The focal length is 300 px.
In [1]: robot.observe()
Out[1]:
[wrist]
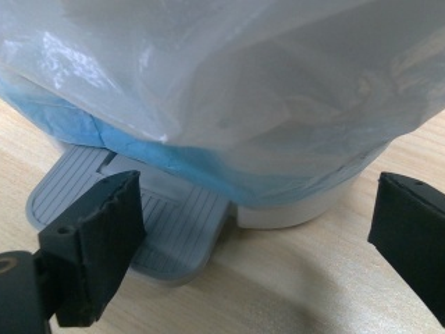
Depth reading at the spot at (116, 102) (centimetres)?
6.1cm.
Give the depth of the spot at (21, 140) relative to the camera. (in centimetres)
15.9cm.
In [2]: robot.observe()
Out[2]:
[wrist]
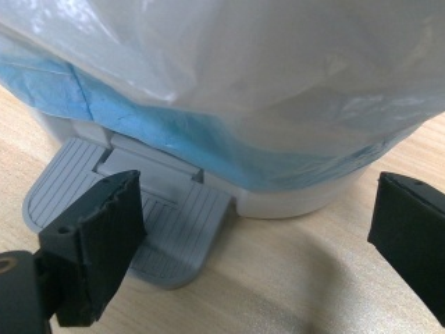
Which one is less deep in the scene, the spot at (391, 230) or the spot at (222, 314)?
The spot at (391, 230).
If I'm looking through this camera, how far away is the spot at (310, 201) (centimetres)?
11.0cm.
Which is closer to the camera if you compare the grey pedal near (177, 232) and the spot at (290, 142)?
The spot at (290, 142).
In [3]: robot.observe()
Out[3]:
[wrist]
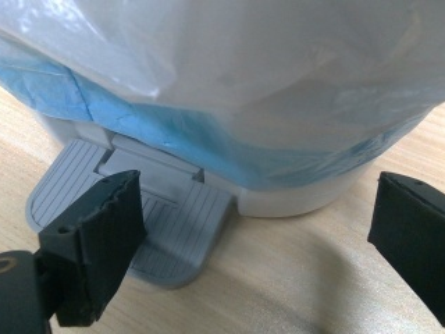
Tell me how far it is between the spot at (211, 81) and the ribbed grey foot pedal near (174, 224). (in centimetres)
5.6cm.
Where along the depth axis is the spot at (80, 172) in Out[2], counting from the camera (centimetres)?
9.6cm.
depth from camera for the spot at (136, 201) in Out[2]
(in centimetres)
8.6cm.
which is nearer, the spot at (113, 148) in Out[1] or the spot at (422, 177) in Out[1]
The spot at (113, 148) in Out[1].
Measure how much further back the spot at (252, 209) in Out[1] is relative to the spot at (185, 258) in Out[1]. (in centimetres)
2.0cm.
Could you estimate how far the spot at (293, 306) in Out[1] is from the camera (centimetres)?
11.4cm.
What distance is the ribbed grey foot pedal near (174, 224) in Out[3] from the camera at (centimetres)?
9.1cm.
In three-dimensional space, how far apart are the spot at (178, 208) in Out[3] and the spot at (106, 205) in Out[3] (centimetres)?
2.7cm.
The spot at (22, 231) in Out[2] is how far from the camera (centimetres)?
11.3cm.
